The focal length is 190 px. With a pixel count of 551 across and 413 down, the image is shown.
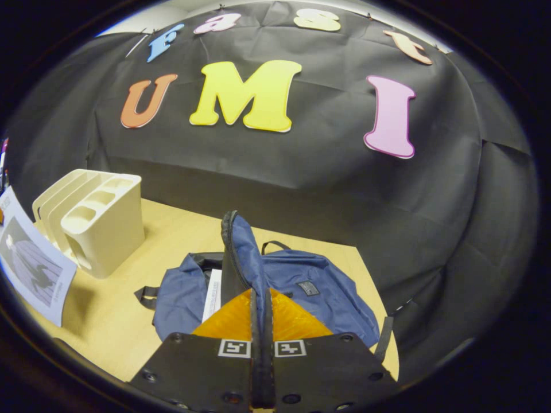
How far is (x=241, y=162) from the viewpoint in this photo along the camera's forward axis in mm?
564

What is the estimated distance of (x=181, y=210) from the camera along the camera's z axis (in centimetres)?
64.6

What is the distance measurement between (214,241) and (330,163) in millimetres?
411

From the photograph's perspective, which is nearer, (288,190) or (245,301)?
(245,301)

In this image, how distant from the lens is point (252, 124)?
0.521m

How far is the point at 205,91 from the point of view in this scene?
503mm

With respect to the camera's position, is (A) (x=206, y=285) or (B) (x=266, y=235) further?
(B) (x=266, y=235)

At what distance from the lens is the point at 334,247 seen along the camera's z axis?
60.5 centimetres

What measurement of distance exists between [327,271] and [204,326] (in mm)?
376

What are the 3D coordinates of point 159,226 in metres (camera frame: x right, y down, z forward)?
(-0.362, 0.062, 0.507)

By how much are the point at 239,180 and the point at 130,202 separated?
13.34 inches

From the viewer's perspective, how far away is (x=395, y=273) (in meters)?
0.569

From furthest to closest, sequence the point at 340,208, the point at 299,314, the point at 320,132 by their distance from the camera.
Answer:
the point at 340,208 > the point at 320,132 > the point at 299,314

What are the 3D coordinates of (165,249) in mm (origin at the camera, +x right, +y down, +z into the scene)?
(-281, 118, 409)

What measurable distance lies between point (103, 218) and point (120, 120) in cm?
72.6

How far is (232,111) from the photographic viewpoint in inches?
20.37

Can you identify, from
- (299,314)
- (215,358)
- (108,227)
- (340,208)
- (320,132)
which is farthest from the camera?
(340,208)

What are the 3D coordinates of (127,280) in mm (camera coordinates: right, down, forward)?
(-309, 168, 273)

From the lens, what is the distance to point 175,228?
51.8cm

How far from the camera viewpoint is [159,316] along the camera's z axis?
0.207 m

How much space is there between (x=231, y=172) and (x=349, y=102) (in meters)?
0.439

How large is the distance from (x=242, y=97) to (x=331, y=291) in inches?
25.48

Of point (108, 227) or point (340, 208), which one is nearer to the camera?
point (108, 227)
